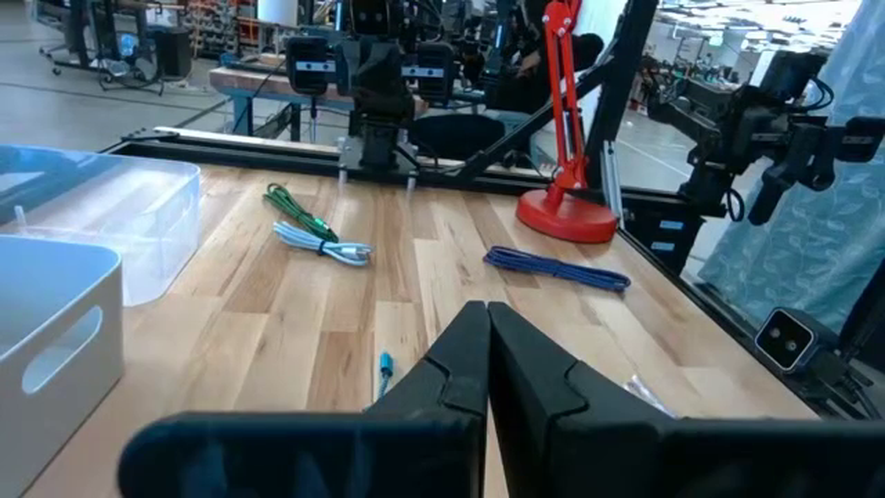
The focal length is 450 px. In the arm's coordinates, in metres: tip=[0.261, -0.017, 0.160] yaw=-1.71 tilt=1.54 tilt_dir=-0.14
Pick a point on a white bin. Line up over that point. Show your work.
White bin: pixel (60, 275)
Spot straight below the gripper: below the picture
Offset right in the picture ≈ -0.242 m
Offset up in the picture ≈ 0.157 m
Picture right, in the arm's axes = (cos(yaw), sin(yaw)) = (cos(-1.71), sin(-1.71)) = (-0.139, -0.990)
Picture up, in the arm's axes = (-sin(yaw), cos(yaw)) = (0.990, -0.139)
Move = offset right * picture right + offset up * picture up = -0.242 * (-0.139, -0.990) + 0.157 * (0.990, -0.139) = (0.189, 0.218) m
New position = tip + move = (0.261, -0.017) + (0.189, 0.218) = (0.450, 0.201) m
Distance to move = sqrt(0.189^2 + 0.218^2) = 0.289 m
Lined up already (within 0.02 m)? 0.289 >= 0.02, so no
